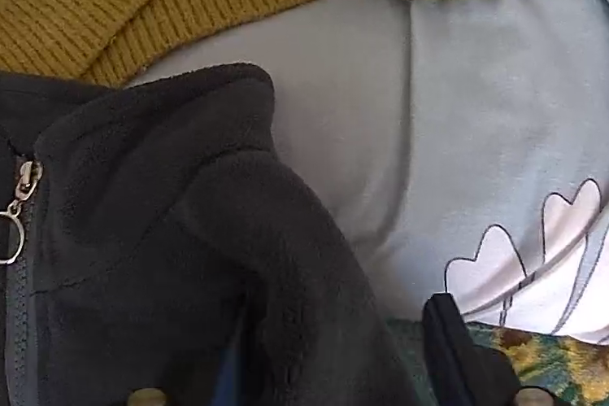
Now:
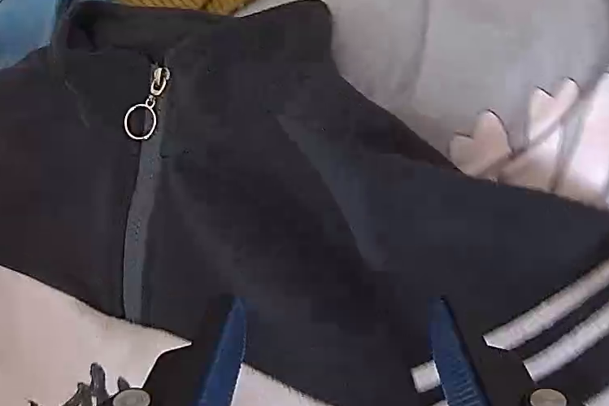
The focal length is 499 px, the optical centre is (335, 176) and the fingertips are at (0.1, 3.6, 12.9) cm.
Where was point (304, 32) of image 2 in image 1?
[233, 111]
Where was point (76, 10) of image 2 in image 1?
out of view
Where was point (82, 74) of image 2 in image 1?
out of view
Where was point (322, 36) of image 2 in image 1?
[259, 117]
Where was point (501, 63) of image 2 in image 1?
[511, 160]
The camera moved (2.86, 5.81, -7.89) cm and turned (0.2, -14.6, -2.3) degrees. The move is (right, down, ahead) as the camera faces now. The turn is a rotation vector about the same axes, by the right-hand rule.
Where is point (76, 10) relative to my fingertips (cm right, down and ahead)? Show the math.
Match in image 1: out of view, so can't triangulate
Depth ≈ 27.8 cm
Right of the camera ≈ -16.7 cm
Down from the camera ≈ -10.7 cm
Offset = (right, down, depth) − fingertips = (-16.7, -10.7, 27.8) − (0.1, 3.6, 12.9) = (-16.8, -14.3, 14.9) cm
Between the fingers? no
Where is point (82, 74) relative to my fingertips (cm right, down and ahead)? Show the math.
Match in image 1: out of view, so can't triangulate
Depth ≈ 29.1 cm
Right of the camera ≈ -16.5 cm
Down from the camera ≈ -6.7 cm
Offset = (right, down, depth) − fingertips = (-16.5, -6.7, 29.1) − (0.1, 3.6, 12.9) = (-16.6, -10.3, 16.2) cm
Between the fingers? no
